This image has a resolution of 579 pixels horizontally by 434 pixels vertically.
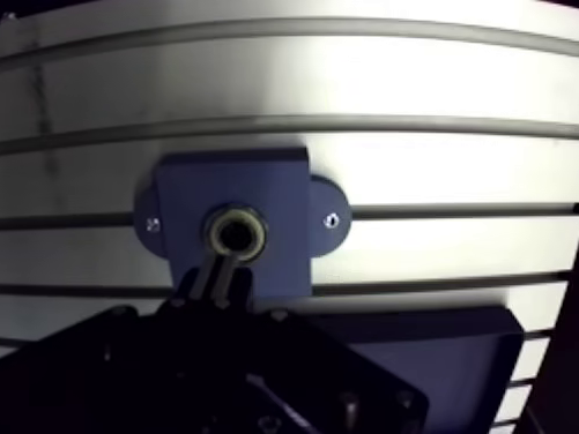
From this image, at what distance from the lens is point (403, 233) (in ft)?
0.812

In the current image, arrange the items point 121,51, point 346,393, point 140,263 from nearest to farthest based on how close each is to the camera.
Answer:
1. point 346,393
2. point 121,51
3. point 140,263

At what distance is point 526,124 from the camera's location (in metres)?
0.227

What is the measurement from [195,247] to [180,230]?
0.039ft

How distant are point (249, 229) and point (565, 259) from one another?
0.209 m

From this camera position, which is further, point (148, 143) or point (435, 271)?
point (435, 271)

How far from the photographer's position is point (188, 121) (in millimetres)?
229

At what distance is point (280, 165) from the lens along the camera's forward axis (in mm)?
208

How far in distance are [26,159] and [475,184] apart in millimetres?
262

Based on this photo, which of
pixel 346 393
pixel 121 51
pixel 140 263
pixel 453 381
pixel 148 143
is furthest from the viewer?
pixel 453 381

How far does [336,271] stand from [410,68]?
122 mm

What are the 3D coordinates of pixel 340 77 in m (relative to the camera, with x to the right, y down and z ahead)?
(0.025, -0.070, 0.213)

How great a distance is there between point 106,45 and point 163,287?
0.149 m

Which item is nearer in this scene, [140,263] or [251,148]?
[251,148]

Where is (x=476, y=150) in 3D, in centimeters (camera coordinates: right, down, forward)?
(10.3, -3.7, 22.7)

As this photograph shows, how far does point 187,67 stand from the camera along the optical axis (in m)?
0.211

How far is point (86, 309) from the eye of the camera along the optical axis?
0.270 m

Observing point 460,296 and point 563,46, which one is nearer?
point 563,46

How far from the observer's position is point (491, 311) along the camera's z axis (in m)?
0.261

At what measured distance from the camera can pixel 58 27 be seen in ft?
0.654

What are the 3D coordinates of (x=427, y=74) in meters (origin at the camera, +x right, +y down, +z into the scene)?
(0.070, -0.074, 0.212)

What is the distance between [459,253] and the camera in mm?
252

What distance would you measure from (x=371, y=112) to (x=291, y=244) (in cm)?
7.9
